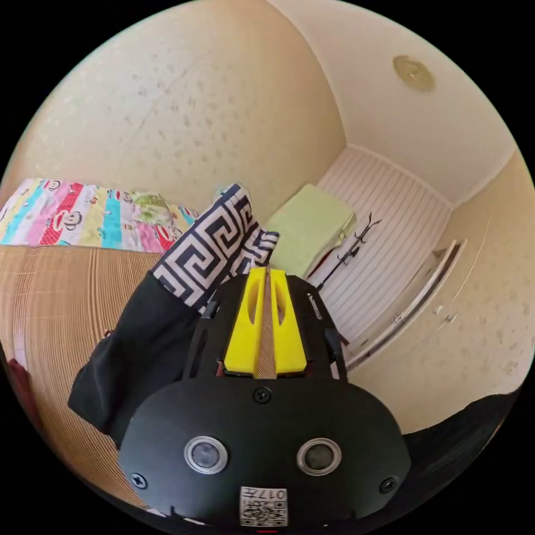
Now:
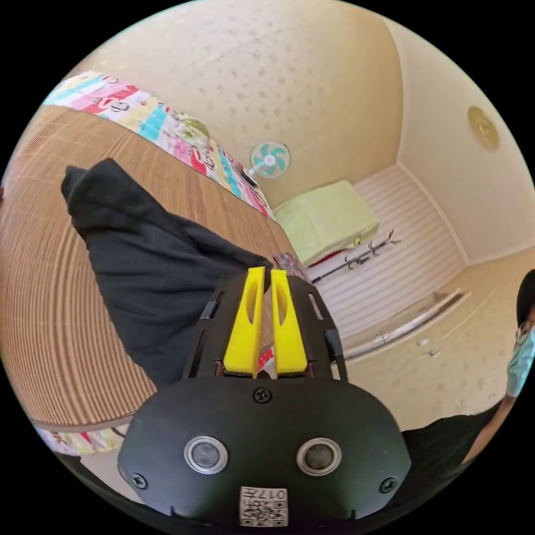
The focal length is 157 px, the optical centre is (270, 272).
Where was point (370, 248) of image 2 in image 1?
[357, 238]
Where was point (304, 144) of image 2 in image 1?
[257, 170]
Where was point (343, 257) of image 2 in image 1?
[335, 256]
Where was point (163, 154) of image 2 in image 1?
[134, 256]
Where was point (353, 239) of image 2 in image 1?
[338, 236]
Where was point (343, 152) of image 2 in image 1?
[295, 160]
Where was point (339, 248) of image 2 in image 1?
[328, 250]
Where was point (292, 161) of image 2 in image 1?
[251, 193]
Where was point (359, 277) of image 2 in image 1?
[357, 268]
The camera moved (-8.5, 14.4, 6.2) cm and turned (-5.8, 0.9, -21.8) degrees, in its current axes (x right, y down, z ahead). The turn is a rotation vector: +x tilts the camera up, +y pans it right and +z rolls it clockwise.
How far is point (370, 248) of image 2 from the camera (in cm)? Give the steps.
In image 1: (357, 238)
Lens distortion: too large to triangulate
Estimated depth ≈ 202.0 cm
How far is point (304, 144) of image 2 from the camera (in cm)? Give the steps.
In image 1: (257, 170)
Lens distortion: too large to triangulate
Estimated depth ≈ 140.5 cm
